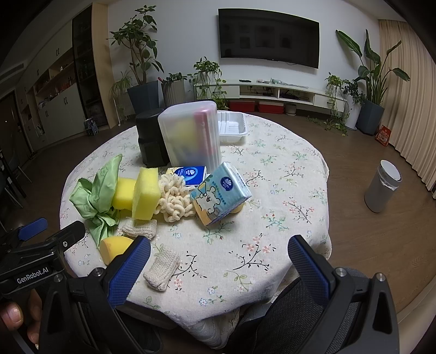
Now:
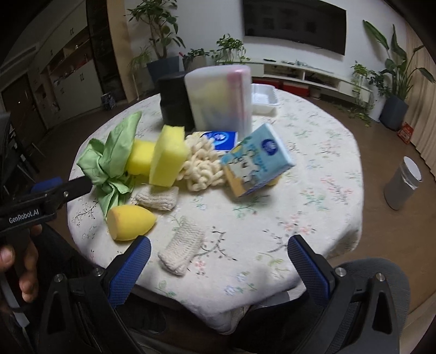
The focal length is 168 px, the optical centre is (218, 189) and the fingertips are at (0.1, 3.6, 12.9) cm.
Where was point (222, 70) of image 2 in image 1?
[190, 109]
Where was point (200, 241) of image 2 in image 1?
[176, 263]
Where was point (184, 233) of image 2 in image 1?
[162, 258]
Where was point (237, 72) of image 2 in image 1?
[203, 112]
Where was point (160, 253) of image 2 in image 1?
[144, 274]
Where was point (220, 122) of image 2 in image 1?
[191, 158]
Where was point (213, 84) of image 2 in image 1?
[182, 124]
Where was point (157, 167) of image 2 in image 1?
[138, 206]
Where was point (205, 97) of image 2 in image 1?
[176, 136]
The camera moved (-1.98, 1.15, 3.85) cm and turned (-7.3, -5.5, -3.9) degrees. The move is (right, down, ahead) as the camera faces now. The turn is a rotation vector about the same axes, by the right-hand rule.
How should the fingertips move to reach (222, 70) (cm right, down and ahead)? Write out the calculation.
Same point in image 1: (190, 109)
Lens distortion: too large to triangulate
Estimated depth ≈ 20.4 cm
Right of the camera ≈ 0.6 cm
Down from the camera ≈ -17.8 cm
Offset = (right, down, depth) - fingertips = (0.6, -17.8, 20.4) - (0.1, 3.6, 12.9) = (0.5, -21.4, 7.5) cm
Between the fingers? no
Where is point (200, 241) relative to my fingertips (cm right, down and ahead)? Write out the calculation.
Same point in image 1: (176, 263)
Lens distortion: too large to triangulate
Estimated depth ≈ 15.5 cm
Right of the camera ≈ -1.7 cm
Down from the camera ≈ 5.0 cm
Offset = (right, down, depth) - fingertips = (-1.7, 5.0, 15.5) - (0.1, 3.6, 12.9) = (-1.8, 1.4, 2.6) cm
Between the fingers? no
